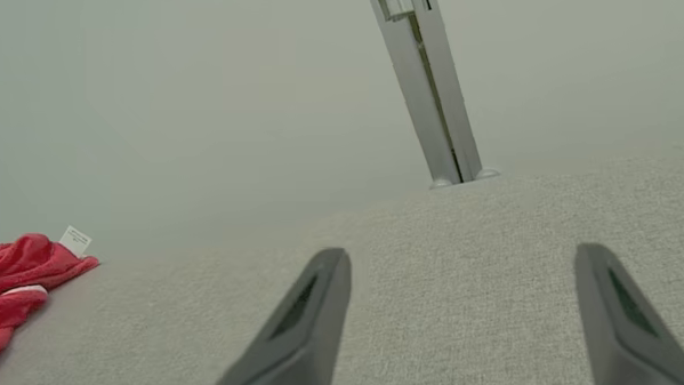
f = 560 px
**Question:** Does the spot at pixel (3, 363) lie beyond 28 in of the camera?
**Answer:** no

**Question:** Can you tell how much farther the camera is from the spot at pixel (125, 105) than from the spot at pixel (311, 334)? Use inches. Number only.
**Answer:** 31.6

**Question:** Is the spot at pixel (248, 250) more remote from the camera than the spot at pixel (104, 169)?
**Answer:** no

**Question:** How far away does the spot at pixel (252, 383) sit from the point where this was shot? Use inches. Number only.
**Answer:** 3.2

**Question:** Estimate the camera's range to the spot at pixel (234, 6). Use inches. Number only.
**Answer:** 30.4

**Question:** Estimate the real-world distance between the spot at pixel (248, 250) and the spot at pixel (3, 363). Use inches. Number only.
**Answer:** 8.0

